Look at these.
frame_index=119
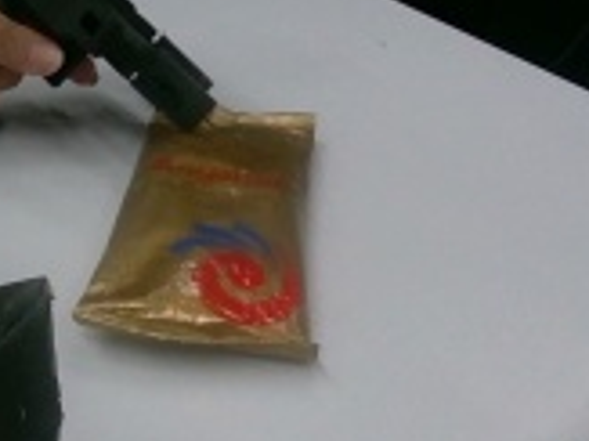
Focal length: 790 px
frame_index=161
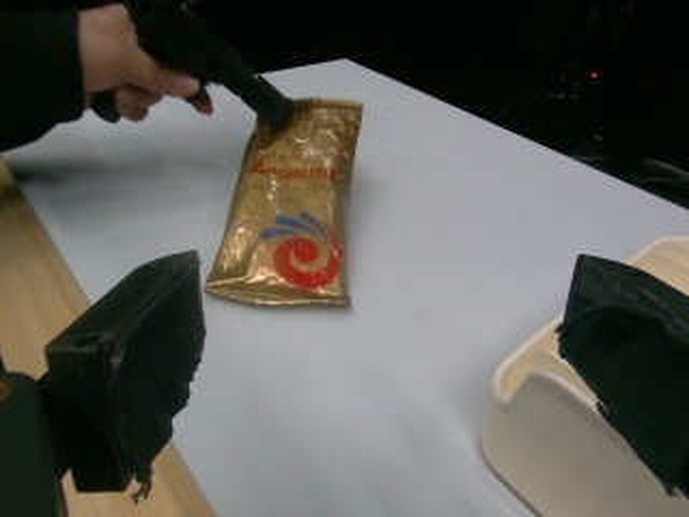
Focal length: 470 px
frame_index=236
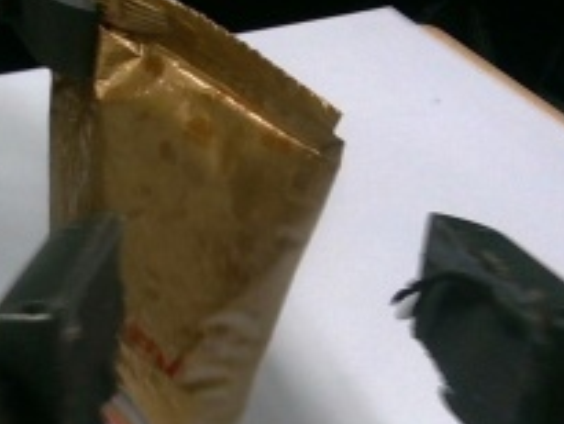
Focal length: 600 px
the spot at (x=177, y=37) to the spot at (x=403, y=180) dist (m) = 0.374
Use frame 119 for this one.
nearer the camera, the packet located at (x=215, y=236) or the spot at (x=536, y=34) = packet located at (x=215, y=236)
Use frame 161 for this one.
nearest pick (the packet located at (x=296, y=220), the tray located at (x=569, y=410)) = tray
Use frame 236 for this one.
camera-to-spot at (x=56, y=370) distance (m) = 0.066
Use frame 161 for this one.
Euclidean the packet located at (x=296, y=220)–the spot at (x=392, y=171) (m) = 0.167
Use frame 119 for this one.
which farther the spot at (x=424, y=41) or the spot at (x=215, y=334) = spot at (x=424, y=41)
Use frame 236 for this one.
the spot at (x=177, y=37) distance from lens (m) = 0.119
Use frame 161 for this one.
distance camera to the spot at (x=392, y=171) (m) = 0.469
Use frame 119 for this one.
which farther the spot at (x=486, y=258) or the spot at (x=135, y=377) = spot at (x=486, y=258)
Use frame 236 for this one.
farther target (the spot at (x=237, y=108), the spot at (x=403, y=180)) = spot at (x=403, y=180)
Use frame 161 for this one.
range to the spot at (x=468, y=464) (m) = 0.237
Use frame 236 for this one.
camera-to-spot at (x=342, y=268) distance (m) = 0.400
